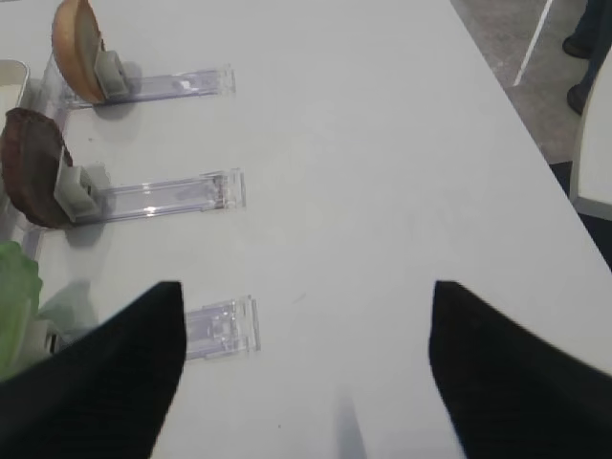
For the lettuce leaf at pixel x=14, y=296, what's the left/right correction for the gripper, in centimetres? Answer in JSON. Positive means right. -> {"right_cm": -18}
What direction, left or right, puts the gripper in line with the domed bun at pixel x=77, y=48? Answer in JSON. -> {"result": "left"}
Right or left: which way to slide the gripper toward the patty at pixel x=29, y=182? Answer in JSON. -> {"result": "left"}
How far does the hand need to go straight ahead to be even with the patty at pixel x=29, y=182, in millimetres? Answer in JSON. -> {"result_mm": 206}
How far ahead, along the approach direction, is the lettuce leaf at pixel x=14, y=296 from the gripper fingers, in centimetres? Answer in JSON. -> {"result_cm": 15}
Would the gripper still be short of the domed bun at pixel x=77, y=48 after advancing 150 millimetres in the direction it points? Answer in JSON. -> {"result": true}
